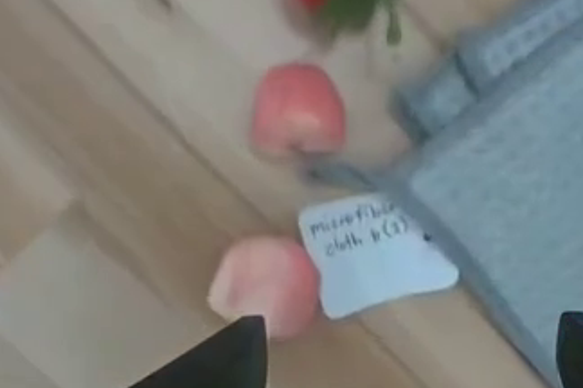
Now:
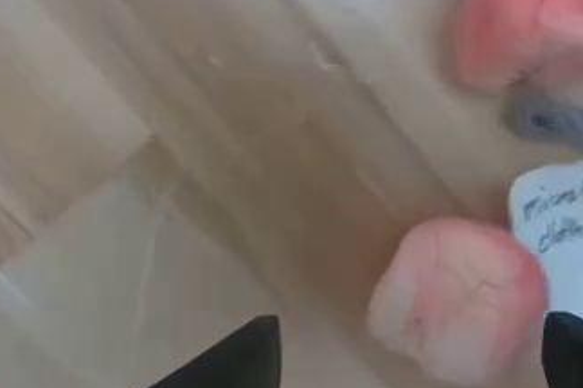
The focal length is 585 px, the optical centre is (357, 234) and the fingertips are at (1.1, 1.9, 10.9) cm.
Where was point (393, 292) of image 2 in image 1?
[223, 284]
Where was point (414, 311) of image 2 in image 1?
[236, 295]
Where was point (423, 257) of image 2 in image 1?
[240, 262]
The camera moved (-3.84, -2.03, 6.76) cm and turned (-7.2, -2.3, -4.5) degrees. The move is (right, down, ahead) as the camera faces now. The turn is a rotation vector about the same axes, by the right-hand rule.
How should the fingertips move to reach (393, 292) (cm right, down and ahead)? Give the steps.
Match in image 1: (223, 284)
Lens distortion: small
With the camera's turn undone = (223, 284) rotated by (7.2, 2.3, 4.5) degrees = (247, 201)
Parallax in x = 247 − 393 = -146 px
Pixels from centre = 247 − 357 = -110 px
Depth = (focal length × move right − pixels from centre × move ahead) ÷ parallax = (585 × (-3.84) − (-110) × 6.76) ÷ (-146) = (-2246.4 − (-743.6)) ÷ (-146) = -1502.8 ÷ (-146) = 10.3 cm
Right of the camera = (x − centre x) × depth ÷ focal length = (393 − 357) × 10.3 ÷ 585 = 0.6 cm
Down from the camera = (y − centre y) × depth ÷ focal length = (292 − 234) × 10.3 ÷ 585 = 1.0 cm
Offset = (right, down, depth) − fingertips = (0.6, 1.0, 10.3) − (1.1, 1.9, 10.9) = (-0.5, -0.9, -0.6) cm
Between the fingers? yes
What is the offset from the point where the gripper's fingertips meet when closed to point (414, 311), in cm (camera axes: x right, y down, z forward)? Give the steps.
Match in image 1: (236, 295)
Lens distortion: small
With the camera's turn undone = (236, 295) rotated by (7.2, 2.3, 4.5) degrees = (259, 213)
Parallax in x = 259 − 414 = -155 px
Pixels from centre = 259 − 357 = -98 px
Depth = (focal length × move right − pixels from centre × move ahead) ÷ parallax = (585 × (-3.84) − (-98) × 6.76) ÷ (-155) = (-2246.4 − (-662.48)) ÷ (-155) = -1583.92 ÷ (-155) = 10.2 cm
Right of the camera = (x − centre x) × depth ÷ focal length = (414 − 357) × 10.2 ÷ 585 = 1.0 cm
Down from the camera = (y − centre y) × depth ÷ focal length = (311 − 234) × 10.2 ÷ 585 = 1.3 cm
Offset = (right, down, depth) − fingertips = (1.0, 1.3, 10.2) − (1.1, 1.9, 10.9) = (-0.1, -0.6, -0.7) cm
Between the fingers? yes
